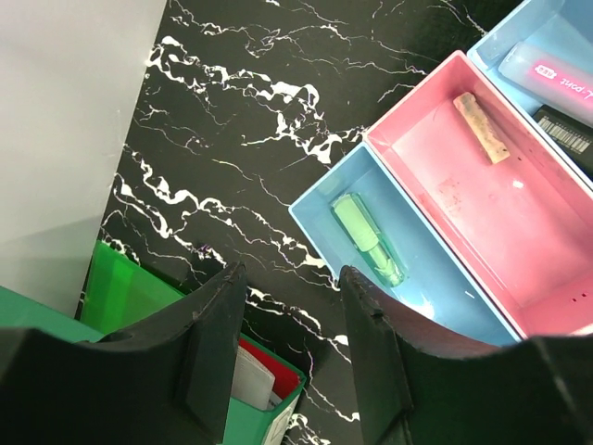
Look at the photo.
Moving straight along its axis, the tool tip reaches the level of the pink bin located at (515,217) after 3.7 in.
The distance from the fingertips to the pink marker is 8.7 in.
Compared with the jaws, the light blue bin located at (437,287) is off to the right.
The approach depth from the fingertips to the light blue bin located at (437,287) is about 2.7 in.
